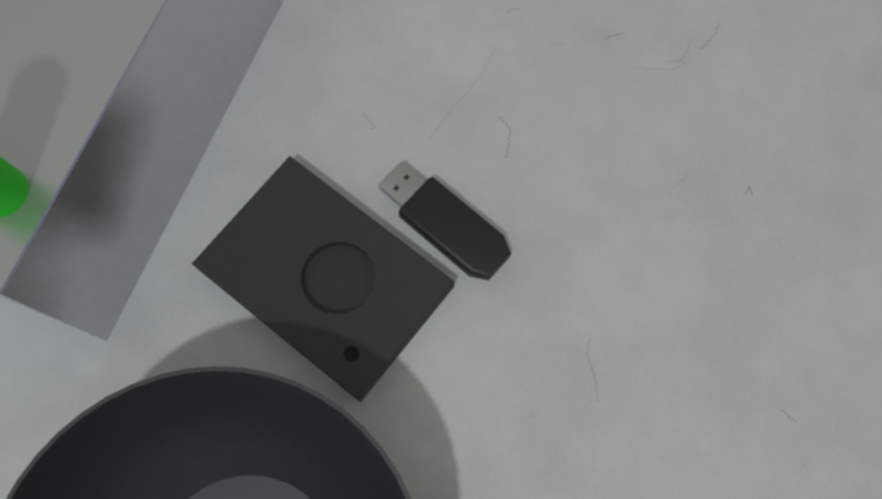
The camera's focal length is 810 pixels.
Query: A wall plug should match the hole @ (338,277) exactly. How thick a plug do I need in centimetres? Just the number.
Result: 2.5
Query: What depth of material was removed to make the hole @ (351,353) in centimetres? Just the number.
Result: 0.7
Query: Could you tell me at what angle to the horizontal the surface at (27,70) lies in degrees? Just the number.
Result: 0
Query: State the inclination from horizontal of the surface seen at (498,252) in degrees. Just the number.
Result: 12
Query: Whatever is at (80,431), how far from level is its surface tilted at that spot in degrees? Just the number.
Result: 83
